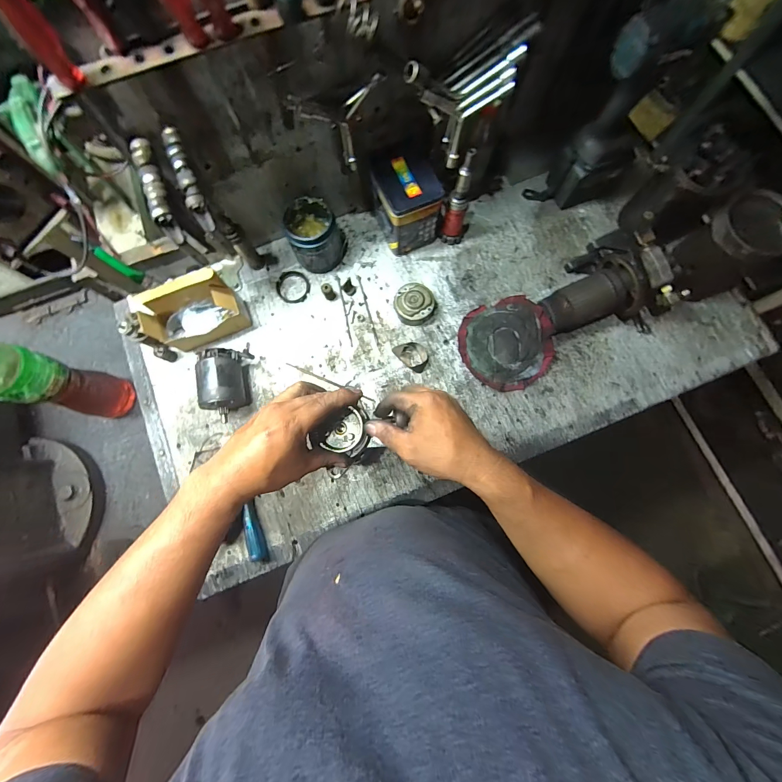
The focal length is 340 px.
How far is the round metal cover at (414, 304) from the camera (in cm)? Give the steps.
Edges: (392, 304), (436, 304)
Actual size ≈ 8.3 cm
Size in pixels = 436 − 392 = 44 px
Distance = focal length × actual size / size in pixels = 340 × 8.3 / 44 = 64.1 cm
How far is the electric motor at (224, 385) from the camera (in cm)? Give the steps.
Edges: (224, 347), (224, 422)
Actual size ≈ 13.1 cm
Size in pixels = 422 − 347 = 75 px
Distance = focal length × actual size / size in pixels = 340 × 13.1 / 75 = 59.4 cm
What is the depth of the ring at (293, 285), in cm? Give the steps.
Edges: (275, 286), (310, 286)
Actual size ≈ 7.0 cm
Size in pixels = 310 − 275 = 35 px
Distance = focal length × actual size / size in pixels = 340 × 7.0 / 35 = 68.0 cm
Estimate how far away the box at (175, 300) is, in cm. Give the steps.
Edges: (142, 332), (236, 293)
Actual size ≈ 17.9 cm
Size in pixels = √((236 − 142)² + (332 − 293)²) = 102 px
Distance = focal length × actual size / size in pixels = 340 × 17.9 / 102 = 59.7 cm
